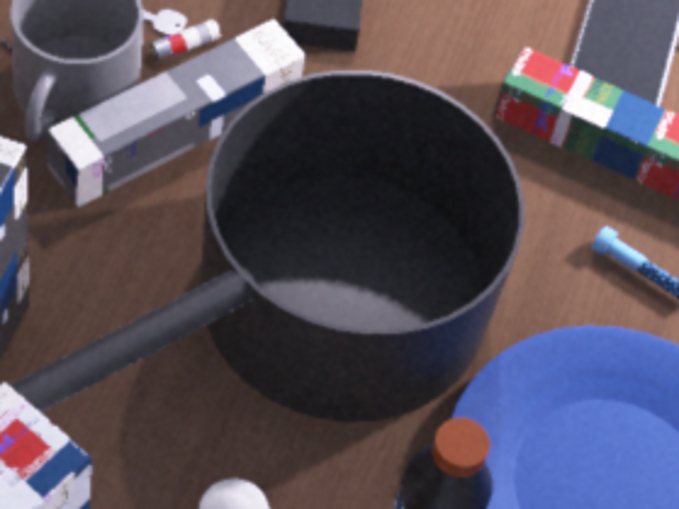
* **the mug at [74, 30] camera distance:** 140 cm
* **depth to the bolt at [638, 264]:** 134 cm
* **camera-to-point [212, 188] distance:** 124 cm
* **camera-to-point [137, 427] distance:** 124 cm
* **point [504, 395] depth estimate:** 127 cm
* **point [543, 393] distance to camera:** 128 cm
